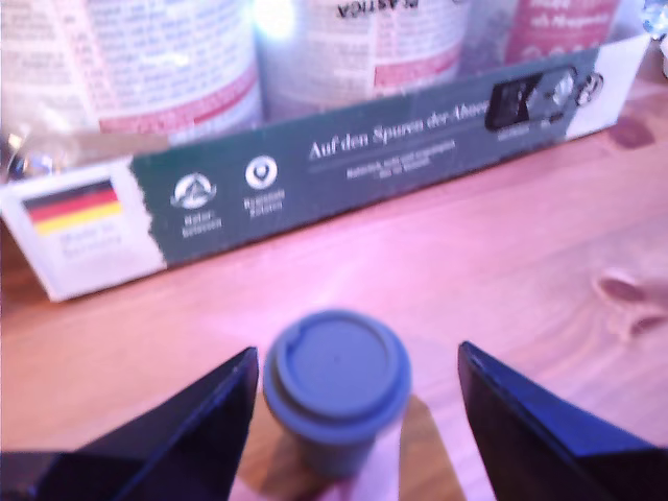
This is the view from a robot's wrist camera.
[request] How wide is the blue coffee capsule seen at [336, 381] where the fingers would close on it (cm)?
[reply] 3.3
[request] Depth to the blue coffee capsule seen at [336, 381], please. Give it in cm.
[reply] 10.8
